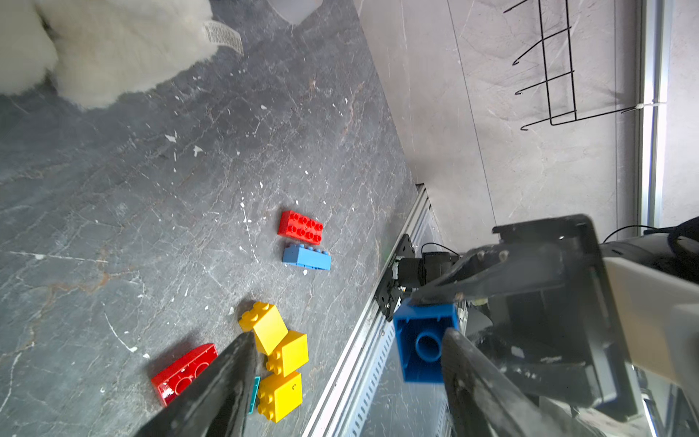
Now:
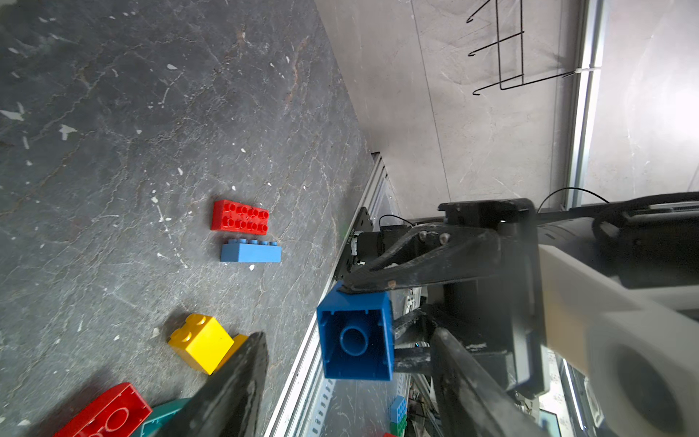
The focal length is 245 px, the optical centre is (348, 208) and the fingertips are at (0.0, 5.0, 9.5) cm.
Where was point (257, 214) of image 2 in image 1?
[314, 226]
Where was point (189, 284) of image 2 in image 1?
[258, 276]
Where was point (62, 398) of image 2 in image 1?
[169, 344]
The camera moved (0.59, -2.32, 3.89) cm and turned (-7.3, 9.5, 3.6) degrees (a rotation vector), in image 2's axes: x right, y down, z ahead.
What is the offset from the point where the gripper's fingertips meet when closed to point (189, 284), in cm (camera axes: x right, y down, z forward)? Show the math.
Match in image 1: (258, 276)
Lens distortion: small
Without the rotation = (258, 276) rotated by (7.3, -9.5, -3.6) degrees = (216, 254)
Shift in y = 254 - 284 = -30 px
Pixels from centre = 254 - 208 = 46 px
Depth = (focal length * move down - pixels from centre * move ahead) / shift = (245 * (-2.32) - 46 * 3.89) / (-30) = (-568.4 - 178.94) / (-30) = -747.34 / (-30) = 24.9 cm
Right of the camera ≈ -16.3 cm
Down from the camera ≈ 7.3 cm
From the fingertips = (right, down, depth) - fingertips = (-16.3, 7.3, 24.9) - (0.0, 5.0, 9.5) = (-16.3, 2.3, 15.4) cm
Is that point where the fingertips would close? no
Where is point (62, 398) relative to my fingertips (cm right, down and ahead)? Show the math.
Match in image 1: (169, 344)
Lens distortion: small
Without the rotation = (169, 344) rotated by (7.3, -9.5, -3.6) degrees = (123, 334)
Shift in y = 334 - 398 = -64 px
Pixels from centre = 334 - 208 = 126 px
Depth = (focal length * move down - pixels from centre * move ahead) / shift = (245 * (-2.32) - 126 * 3.89) / (-64) = (-568.4 - 490.14) / (-64) = -1058.54 / (-64) = 16.5 cm
Right of the camera ≈ -19.4 cm
Down from the camera ≈ 12.0 cm
From the fingertips = (right, down, depth) - fingertips = (-19.4, 12.0, 16.5) - (0.0, 5.0, 9.5) = (-19.4, 7.0, 7.0) cm
Is that point where the fingertips would close? no
